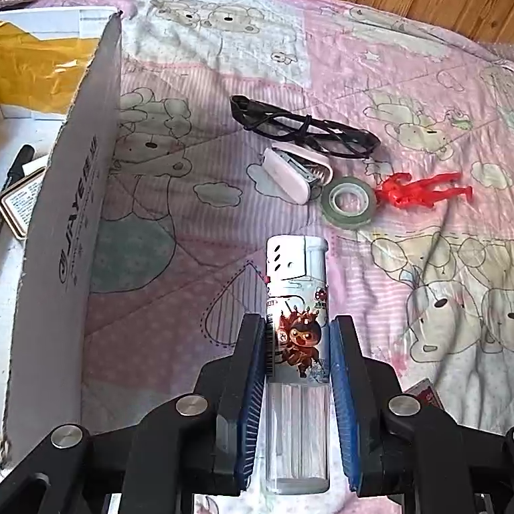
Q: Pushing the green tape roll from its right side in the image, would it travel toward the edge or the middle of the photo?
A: The middle.
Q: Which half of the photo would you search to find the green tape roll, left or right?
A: Right.
